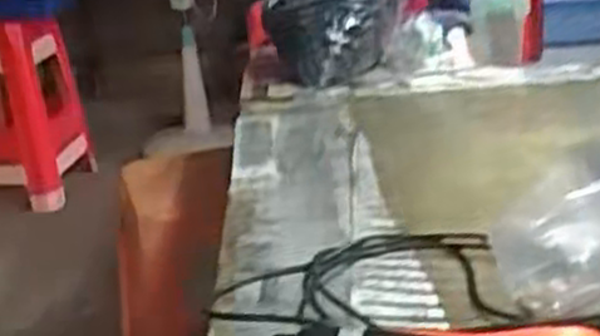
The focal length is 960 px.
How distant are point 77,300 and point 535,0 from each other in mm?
1202

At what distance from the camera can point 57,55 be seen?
2644 millimetres

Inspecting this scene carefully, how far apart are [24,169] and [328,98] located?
1.615 meters

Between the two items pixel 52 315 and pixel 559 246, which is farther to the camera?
pixel 52 315

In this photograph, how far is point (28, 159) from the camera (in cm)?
263.0

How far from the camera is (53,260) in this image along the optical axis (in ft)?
7.586

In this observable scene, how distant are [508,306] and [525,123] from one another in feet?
1.352

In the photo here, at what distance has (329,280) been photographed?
731 mm

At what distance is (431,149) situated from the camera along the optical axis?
1035 millimetres

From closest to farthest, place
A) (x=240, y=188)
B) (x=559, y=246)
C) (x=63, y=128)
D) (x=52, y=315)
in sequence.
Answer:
(x=559, y=246) < (x=240, y=188) < (x=52, y=315) < (x=63, y=128)

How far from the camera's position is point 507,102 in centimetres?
115.3

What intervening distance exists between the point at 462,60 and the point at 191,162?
18.72 inches

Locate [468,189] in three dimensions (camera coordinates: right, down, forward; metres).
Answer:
(0.153, 0.020, 0.870)

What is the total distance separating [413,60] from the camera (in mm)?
1331

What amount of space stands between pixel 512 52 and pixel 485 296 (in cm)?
66.3

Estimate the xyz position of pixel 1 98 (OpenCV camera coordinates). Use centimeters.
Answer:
(-80.4, -18.8, 257.3)

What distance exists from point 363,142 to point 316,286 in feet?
1.100

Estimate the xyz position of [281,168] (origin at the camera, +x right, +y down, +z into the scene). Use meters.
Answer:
(-0.018, 0.001, 0.970)

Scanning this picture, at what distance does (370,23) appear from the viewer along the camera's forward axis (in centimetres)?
127.8

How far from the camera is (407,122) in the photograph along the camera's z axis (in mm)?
1117

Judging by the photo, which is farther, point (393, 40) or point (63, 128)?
point (63, 128)

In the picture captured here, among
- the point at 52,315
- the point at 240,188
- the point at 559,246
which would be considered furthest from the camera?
the point at 52,315

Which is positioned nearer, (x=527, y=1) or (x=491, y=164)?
(x=491, y=164)
